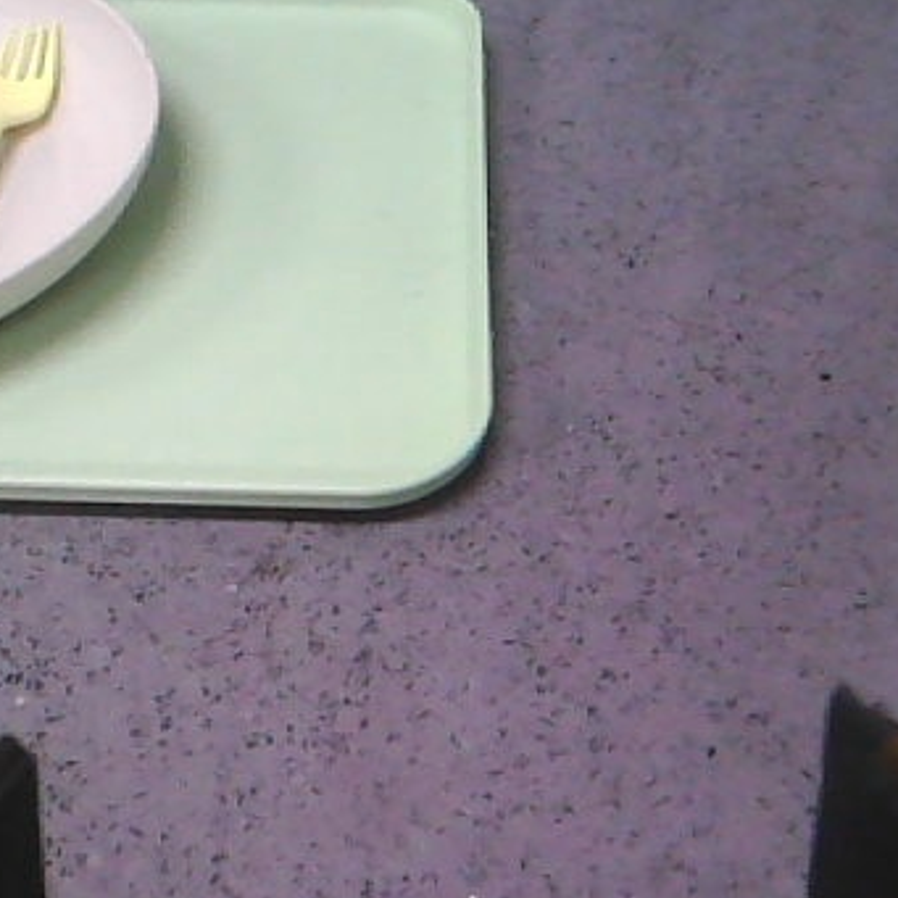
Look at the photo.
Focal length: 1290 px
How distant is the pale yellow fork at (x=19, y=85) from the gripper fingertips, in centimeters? 39.7 cm
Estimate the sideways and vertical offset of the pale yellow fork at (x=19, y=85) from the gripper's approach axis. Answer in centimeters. left by 13.6 cm, up by 3.7 cm
